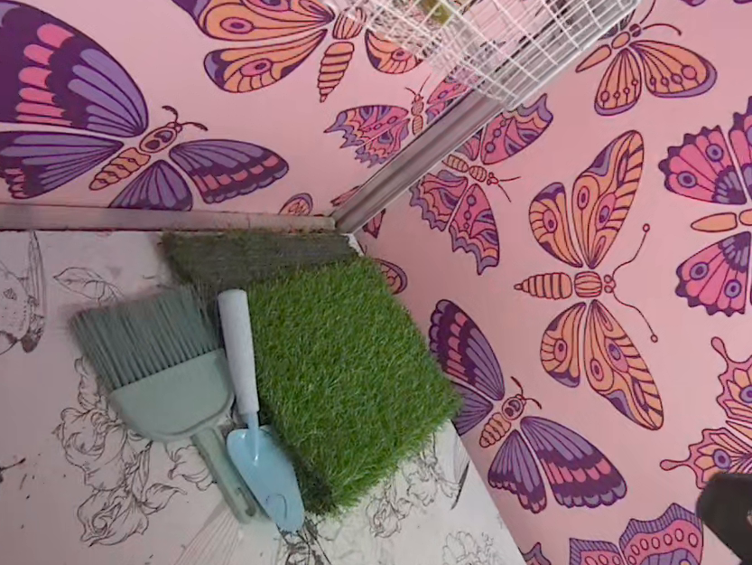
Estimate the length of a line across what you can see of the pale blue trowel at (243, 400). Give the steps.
Real span ≈ 18.3 cm
Opposite edges: (218, 307), (279, 528)
Span in the image = √((279 - 218)² + (528 - 307)²) = 229 px
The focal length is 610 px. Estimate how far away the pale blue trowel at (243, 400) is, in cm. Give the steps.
Distance from the camera = focal length × real span / span in the image = 610 × 18.3 / 229 = 48.7 cm
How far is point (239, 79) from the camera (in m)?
0.512
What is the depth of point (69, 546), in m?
0.373
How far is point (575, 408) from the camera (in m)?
0.784
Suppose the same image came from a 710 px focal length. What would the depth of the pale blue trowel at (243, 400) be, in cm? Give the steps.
Distance from the camera = focal length × real span / span in the image = 710 × 18.3 / 229 = 56.7 cm
